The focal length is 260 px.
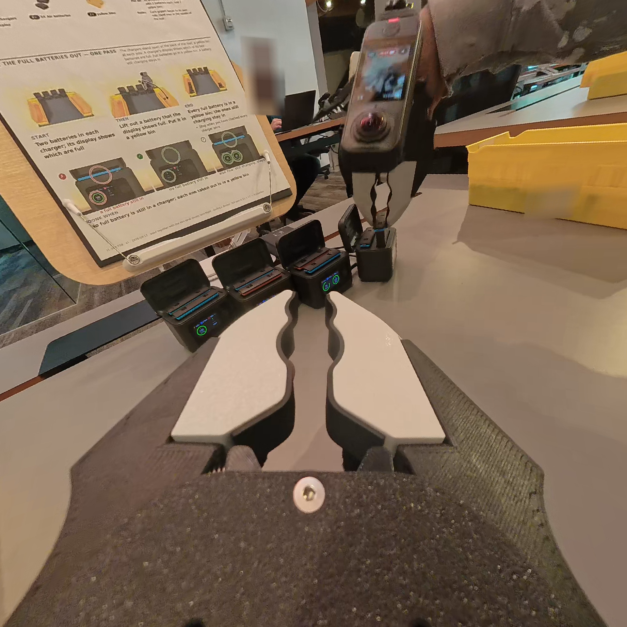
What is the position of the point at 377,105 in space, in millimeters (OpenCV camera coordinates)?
(45, -145, 184)

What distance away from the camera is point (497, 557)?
42 mm

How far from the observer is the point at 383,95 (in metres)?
0.184

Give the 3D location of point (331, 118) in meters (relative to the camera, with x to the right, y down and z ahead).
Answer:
(0.133, -1.456, 1.959)

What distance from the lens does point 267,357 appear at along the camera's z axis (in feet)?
0.281

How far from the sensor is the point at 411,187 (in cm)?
28.3

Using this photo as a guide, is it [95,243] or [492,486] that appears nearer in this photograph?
[492,486]

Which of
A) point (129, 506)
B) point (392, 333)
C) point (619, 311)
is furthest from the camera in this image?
point (619, 311)

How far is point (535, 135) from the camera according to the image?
452mm

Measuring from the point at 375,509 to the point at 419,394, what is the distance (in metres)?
0.035

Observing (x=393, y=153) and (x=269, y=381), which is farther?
(x=393, y=153)

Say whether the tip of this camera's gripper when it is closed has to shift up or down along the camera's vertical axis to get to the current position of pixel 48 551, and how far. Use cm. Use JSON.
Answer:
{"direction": "down", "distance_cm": 17.6}

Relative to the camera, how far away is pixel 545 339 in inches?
9.35

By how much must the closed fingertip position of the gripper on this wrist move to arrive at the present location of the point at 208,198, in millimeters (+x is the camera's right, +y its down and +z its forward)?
(-147, -152, 226)

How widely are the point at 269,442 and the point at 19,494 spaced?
12.02 inches

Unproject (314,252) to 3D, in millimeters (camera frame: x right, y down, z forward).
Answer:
(2, -83, 358)

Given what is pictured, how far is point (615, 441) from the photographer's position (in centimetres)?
16.8

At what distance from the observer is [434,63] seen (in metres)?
0.243

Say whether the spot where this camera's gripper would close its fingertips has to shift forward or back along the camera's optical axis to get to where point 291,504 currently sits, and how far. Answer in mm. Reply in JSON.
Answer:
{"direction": "back", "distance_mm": 96}

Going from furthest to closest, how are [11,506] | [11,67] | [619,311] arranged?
[11,67] → [619,311] → [11,506]

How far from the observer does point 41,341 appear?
17.15 inches

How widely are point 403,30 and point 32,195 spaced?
0.399 metres

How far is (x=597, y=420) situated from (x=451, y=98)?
3.851 ft

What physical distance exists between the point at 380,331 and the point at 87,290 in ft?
10.622

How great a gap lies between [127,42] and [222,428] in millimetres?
502

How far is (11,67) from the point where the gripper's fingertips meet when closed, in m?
0.439

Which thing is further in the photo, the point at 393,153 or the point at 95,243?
the point at 95,243
